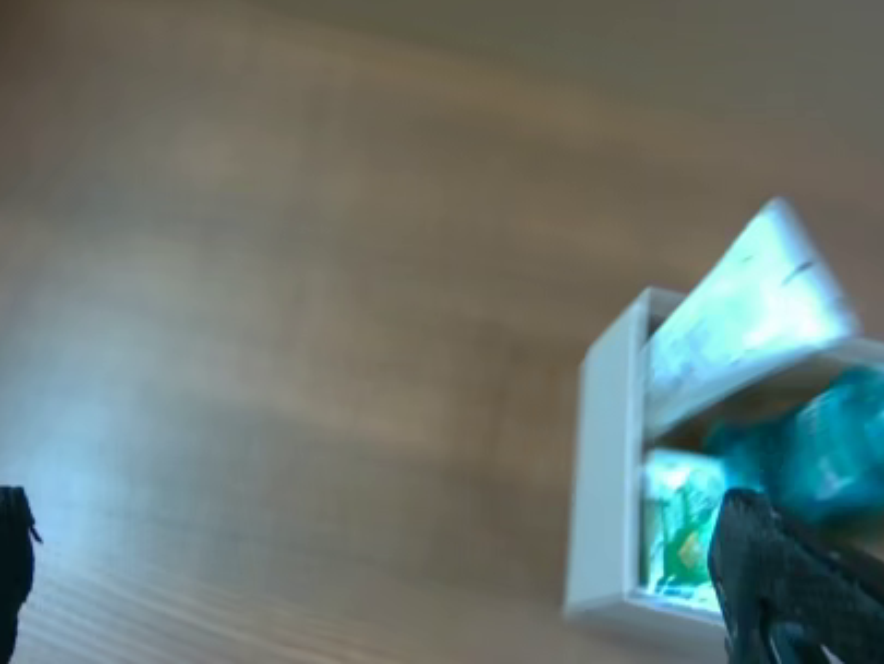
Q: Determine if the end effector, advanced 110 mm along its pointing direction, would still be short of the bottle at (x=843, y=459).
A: Yep
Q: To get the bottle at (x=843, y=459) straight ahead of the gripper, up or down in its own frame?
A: Down
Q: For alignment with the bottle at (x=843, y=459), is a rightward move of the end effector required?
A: Yep
